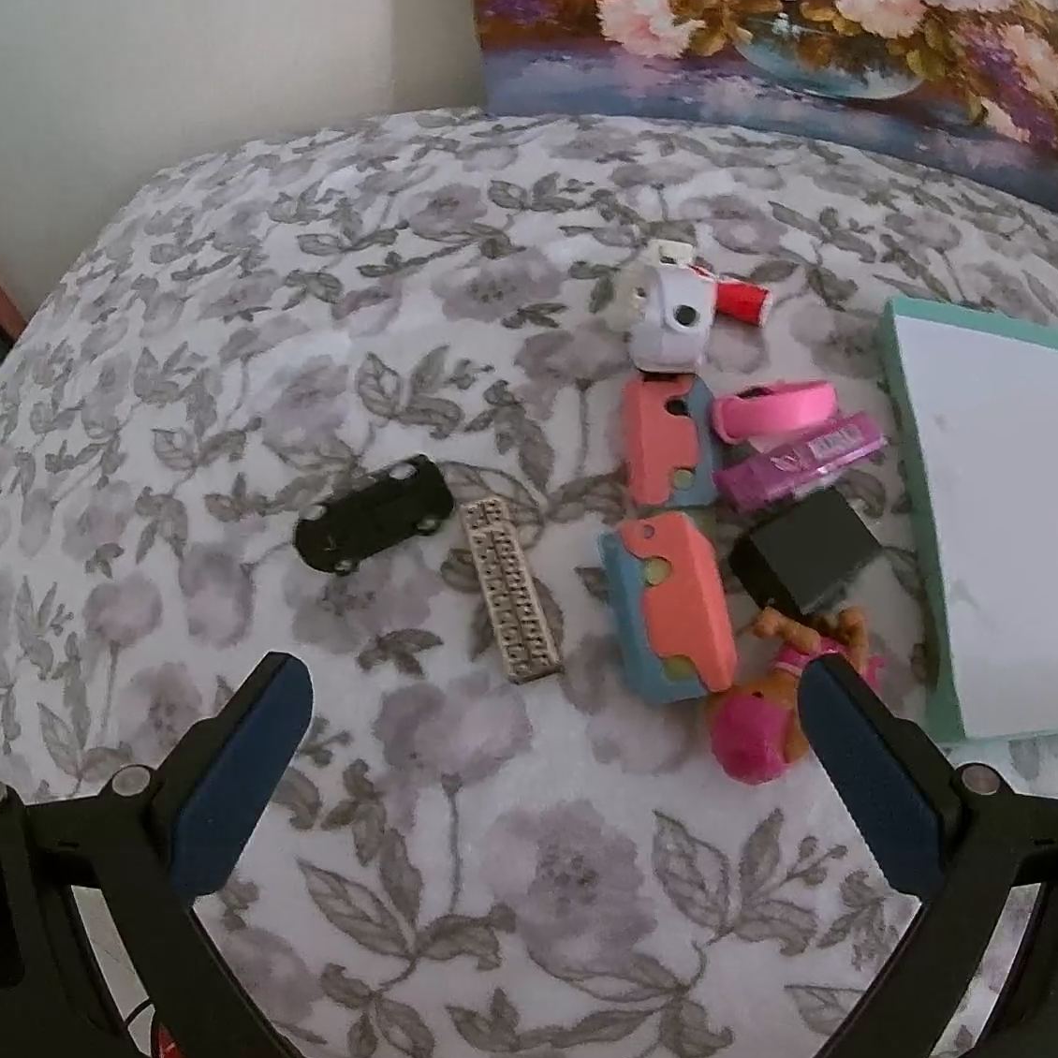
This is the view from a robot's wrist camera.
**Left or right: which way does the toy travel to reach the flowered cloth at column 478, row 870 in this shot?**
left

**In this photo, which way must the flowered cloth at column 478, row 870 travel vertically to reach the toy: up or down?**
up

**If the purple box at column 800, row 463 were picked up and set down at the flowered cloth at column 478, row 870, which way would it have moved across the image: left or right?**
left

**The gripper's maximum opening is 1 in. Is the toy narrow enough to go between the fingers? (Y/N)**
N

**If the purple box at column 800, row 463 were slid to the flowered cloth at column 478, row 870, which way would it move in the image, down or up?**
down

